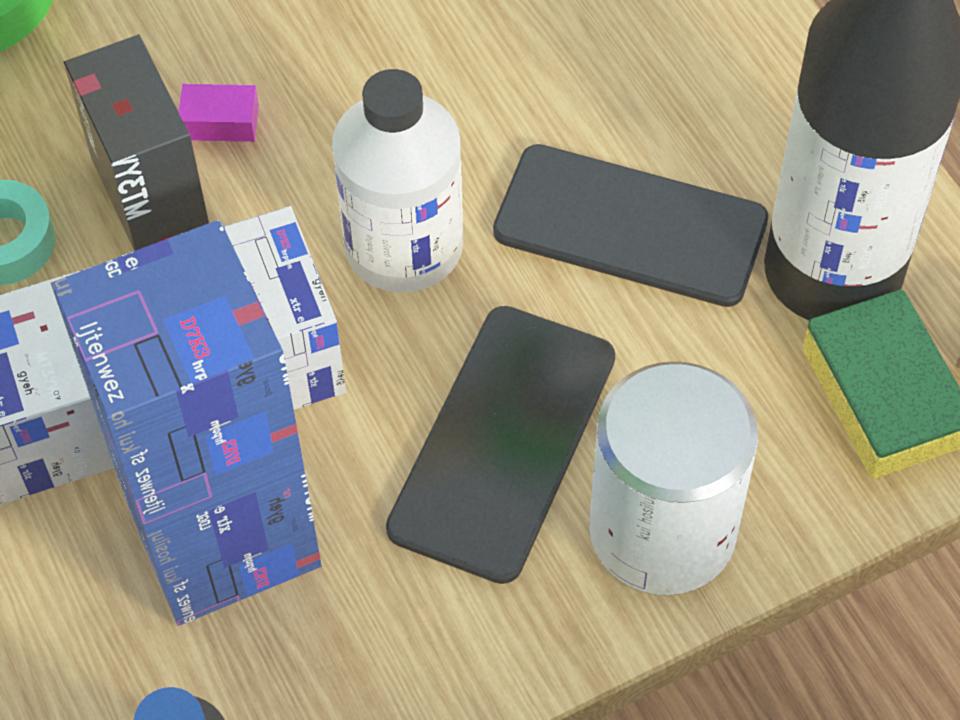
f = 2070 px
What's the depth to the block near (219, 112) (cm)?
About 116.1 cm.
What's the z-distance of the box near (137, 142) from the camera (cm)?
About 106.3 cm.
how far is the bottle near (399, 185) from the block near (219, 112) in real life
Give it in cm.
About 16.9 cm.
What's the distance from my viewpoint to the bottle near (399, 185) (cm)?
About 103.9 cm.
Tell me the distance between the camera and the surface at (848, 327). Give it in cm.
About 107.1 cm.
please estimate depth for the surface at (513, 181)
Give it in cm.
About 114.6 cm.
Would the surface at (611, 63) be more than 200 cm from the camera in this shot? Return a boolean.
False
